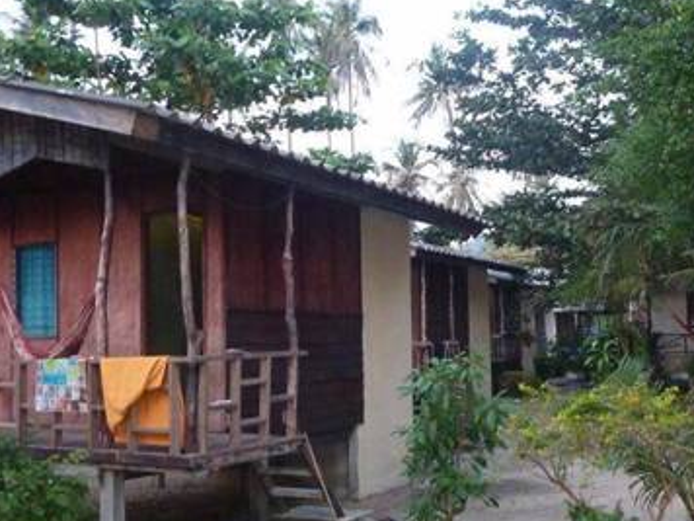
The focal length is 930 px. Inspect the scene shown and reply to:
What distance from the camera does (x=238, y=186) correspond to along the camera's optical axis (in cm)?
954

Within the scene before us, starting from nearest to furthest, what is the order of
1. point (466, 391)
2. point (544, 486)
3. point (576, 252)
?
point (466, 391) < point (544, 486) < point (576, 252)

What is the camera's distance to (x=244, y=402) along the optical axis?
9.15m

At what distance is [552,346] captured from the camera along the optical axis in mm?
28780

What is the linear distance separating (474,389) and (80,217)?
5540 millimetres

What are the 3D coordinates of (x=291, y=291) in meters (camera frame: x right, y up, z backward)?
(-0.56, -0.32, -9.40)

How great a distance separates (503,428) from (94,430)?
3.51 meters

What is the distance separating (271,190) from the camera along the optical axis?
9905mm

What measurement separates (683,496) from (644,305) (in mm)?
14504

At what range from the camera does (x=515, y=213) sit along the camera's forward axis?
21652mm

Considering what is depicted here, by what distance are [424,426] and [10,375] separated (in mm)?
6193

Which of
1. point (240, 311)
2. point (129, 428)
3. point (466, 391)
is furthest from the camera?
point (240, 311)

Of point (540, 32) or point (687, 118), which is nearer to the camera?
point (687, 118)

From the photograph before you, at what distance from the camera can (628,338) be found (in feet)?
62.9

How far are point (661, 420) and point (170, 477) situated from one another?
7939 mm

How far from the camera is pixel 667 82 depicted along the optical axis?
309 inches

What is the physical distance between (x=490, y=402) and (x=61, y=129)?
188 inches

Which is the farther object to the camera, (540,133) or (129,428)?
(540,133)

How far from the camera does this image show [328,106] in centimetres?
2068

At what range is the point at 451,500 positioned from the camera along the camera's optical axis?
6.15 meters

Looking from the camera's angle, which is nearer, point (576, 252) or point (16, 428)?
point (16, 428)

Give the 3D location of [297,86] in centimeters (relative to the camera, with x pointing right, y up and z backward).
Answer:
(-100, 351, -1904)

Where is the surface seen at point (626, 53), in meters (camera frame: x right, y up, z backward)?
(2.69, 1.98, -8.92)
